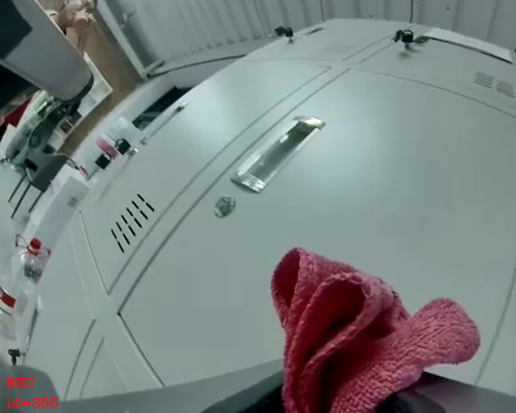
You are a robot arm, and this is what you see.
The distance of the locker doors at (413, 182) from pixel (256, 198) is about 5.1 inches.
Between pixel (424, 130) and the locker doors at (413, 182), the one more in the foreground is the locker doors at (413, 182).
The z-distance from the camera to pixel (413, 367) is 1.6 inches.
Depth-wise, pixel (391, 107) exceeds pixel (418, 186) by 2.7 inches.
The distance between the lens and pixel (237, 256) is 6.2 inches.
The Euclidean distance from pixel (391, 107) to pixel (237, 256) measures 8.7 inches.
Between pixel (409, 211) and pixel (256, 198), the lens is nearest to pixel (409, 211).
